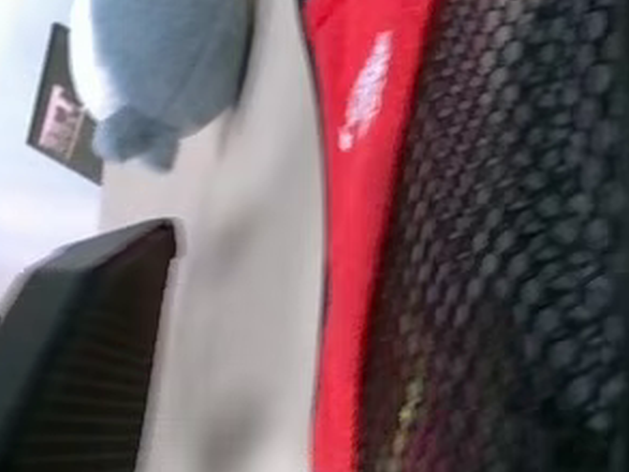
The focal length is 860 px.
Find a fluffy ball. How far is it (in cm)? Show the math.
Position in the image: (164, 52)
Edge pixels: (67, 27), (241, 81)
Size in pixels = sqrt((241 - 67)**2 + (81 - 27)**2) = 182 px
True size ~ 7.1 cm
Depth = focal length * true size / size in pixels = 860 * 7.1 / 182 = 33.5 cm
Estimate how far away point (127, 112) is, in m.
0.319
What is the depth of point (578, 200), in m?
0.093
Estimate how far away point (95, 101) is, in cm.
31.8
